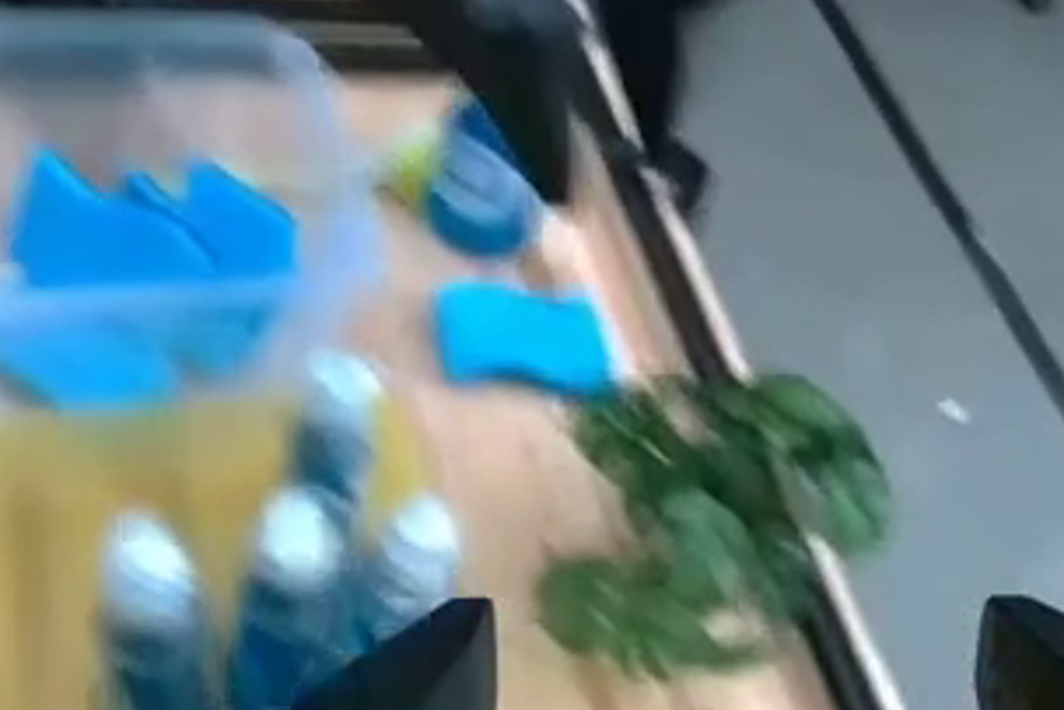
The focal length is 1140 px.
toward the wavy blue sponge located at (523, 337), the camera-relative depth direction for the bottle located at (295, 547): farther
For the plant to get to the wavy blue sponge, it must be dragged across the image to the left.
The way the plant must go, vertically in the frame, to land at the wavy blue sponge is up.
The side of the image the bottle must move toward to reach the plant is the right.
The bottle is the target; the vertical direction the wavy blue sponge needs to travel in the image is down.
